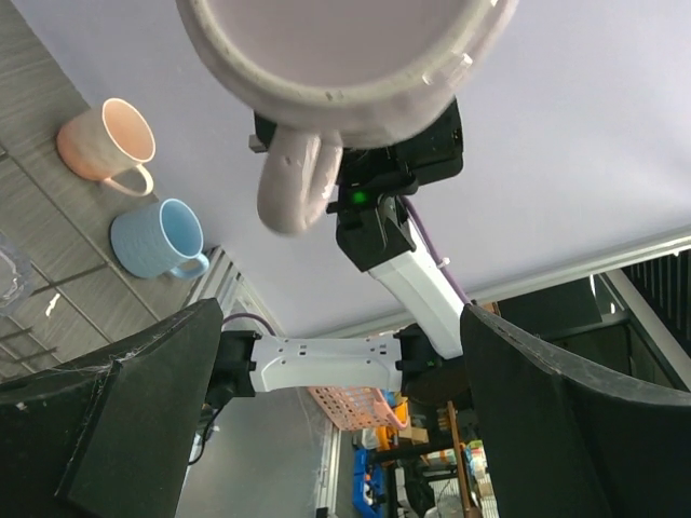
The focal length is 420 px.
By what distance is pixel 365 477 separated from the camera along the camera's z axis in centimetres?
324.9

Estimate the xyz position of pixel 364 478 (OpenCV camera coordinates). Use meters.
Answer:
(0.138, 1.671, 3.219)

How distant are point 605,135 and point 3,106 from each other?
84.8 centimetres

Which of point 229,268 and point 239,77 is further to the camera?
point 229,268

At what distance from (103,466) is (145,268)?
0.574m

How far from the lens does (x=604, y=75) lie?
2.050 feet

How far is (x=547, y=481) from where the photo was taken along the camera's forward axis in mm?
86

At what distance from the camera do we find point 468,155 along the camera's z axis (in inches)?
27.89

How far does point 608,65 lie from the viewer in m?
0.617

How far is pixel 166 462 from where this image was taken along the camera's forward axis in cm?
10.5

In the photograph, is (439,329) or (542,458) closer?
(542,458)

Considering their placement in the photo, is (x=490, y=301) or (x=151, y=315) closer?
(x=151, y=315)

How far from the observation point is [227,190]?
773 mm

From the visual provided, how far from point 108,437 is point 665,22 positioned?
79.1 centimetres

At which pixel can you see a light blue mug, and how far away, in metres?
(162, 237), 0.570 metres

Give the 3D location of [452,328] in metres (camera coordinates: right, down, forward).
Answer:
(0.119, 0.075, 0.470)

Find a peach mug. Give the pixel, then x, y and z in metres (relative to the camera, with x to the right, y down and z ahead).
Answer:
[108,140], at (-0.300, -0.151, 0.527)

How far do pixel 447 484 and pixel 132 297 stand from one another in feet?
12.808

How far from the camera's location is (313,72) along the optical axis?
0.379 ft
